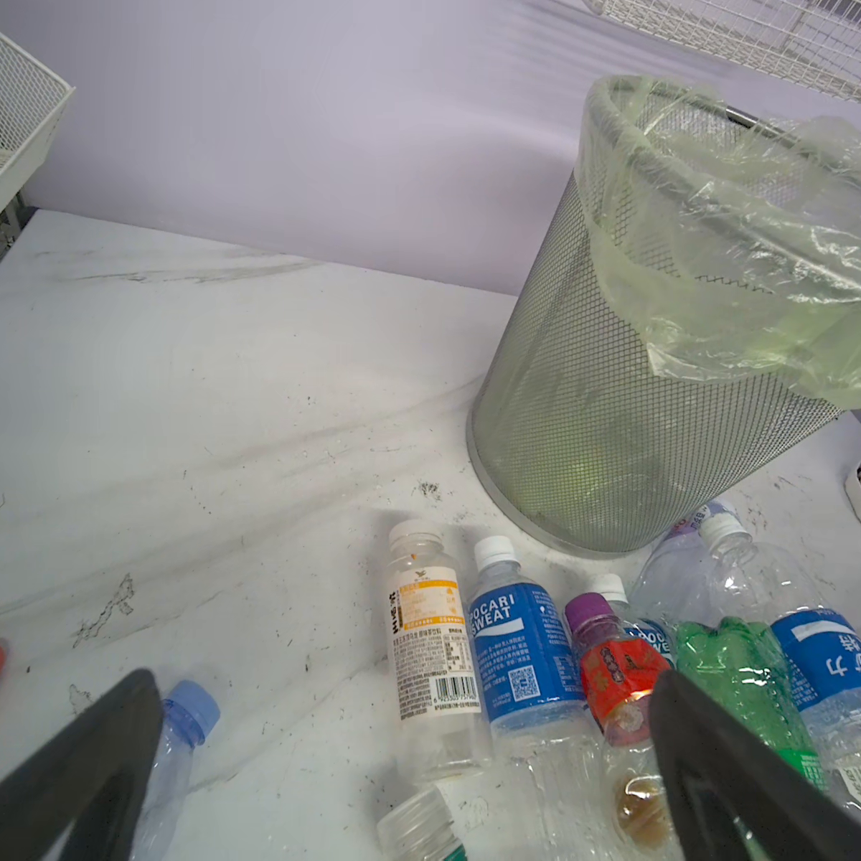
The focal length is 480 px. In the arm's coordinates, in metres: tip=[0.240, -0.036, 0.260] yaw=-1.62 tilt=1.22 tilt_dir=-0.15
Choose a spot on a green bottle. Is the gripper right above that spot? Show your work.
Green bottle: pixel (730, 656)
Spot straight below the gripper: (289, 831)
Offset right in the image ≈ 0.253 m
Offset up in the image ≈ 0.075 m
Image right, in the arm's axes = (cos(yaw), sin(yaw)) = (cos(-1.62), sin(-1.62)) = (-0.049, -0.999)
Image up, in the arm's axes = (-sin(yaw), cos(yaw)) = (0.999, -0.049)
Move = offset right · image right + offset up · image up = 0.253 · (-0.049, -0.999) + 0.075 · (0.999, -0.049) = (0.063, -0.256) m
Goal = tip + move = (0.240, -0.036) + (0.063, -0.256) = (0.303, -0.292) m
Distance to move = √(0.063² + (-0.256)²) = 0.264 m
Lined up (within 0.02 m)? 0.264 ≥ 0.02, so no
